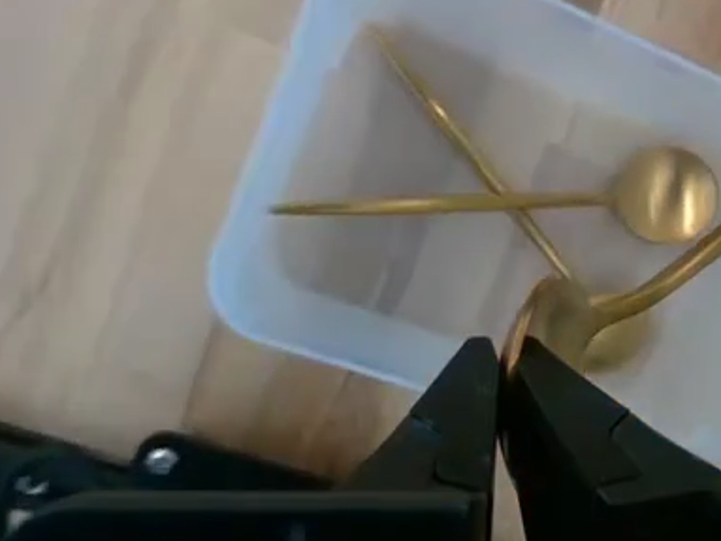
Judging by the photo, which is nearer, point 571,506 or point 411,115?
point 571,506

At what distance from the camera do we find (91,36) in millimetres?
238

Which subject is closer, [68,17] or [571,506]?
[571,506]

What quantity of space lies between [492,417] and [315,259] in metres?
0.182

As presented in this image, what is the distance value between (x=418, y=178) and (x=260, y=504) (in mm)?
219

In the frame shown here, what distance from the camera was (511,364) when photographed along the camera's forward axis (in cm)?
9.1

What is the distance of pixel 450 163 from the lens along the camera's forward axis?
24.7cm

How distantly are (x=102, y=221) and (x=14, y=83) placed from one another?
5.8 centimetres

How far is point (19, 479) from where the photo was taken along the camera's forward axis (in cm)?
24.7

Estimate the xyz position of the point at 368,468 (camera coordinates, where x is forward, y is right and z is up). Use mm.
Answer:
(64, 1, -20)

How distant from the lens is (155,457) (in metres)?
0.244

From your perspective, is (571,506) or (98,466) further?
(98,466)

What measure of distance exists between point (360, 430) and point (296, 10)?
0.561 ft

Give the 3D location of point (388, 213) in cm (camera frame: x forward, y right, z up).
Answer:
(24.8, 1.2, 2.3)

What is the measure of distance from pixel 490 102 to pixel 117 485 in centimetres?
21.0

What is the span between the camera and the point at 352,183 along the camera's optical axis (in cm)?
24.7

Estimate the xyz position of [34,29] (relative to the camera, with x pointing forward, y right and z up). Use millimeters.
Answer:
(237, -117, 88)

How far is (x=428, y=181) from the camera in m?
0.247

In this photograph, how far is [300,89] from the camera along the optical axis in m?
0.242

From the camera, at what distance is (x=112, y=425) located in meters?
0.258
